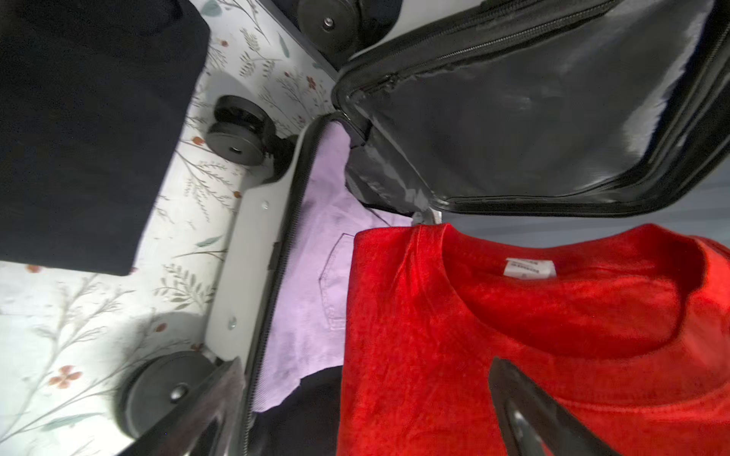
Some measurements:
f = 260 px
How much distance lies between the spot at column 327, row 36 and the spot at column 300, row 129, point to point? Report lengths in centimetres. Answer: 14.5cm.
Between the spot at column 539, row 185 and the spot at column 435, row 46, which is nearer the lens? Answer: The spot at column 435, row 46.
Could you estimate how far the spot at column 300, row 129 is from the camera? Report lengths in centimetres. Answer: 38.1cm.
Which object, the spot at column 446, row 182 or the spot at column 167, row 400, has more distance to the camera? Answer: The spot at column 446, row 182.
